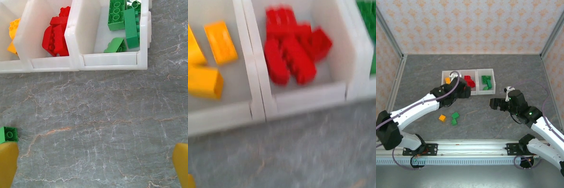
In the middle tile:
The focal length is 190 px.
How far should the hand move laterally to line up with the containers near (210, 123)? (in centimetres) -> left 8.7cm
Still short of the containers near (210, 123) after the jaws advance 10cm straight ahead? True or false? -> true
